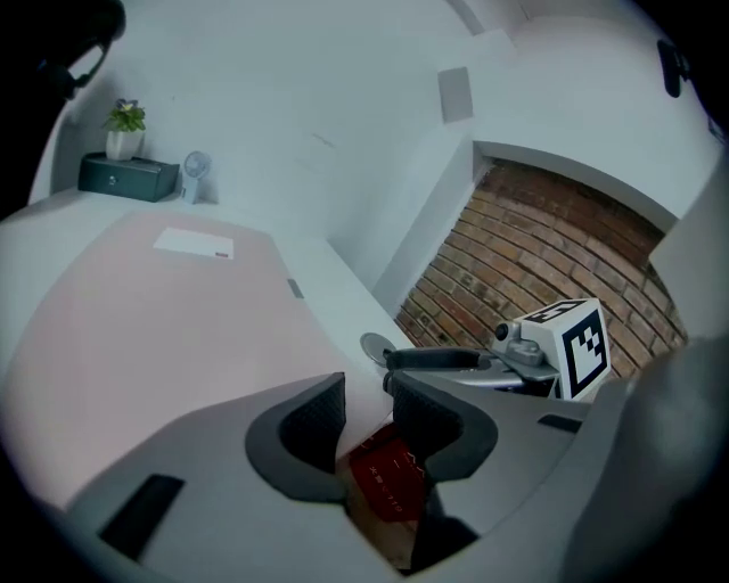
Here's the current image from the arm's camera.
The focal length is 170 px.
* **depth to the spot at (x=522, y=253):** 45.5 cm
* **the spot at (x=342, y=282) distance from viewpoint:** 37.3 cm
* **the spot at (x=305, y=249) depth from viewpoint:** 43.2 cm
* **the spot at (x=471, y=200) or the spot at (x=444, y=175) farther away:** The spot at (x=471, y=200)
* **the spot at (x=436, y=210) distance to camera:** 59.8 cm
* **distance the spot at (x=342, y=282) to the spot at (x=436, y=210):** 49.0 cm
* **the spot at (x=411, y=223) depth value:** 58.8 cm
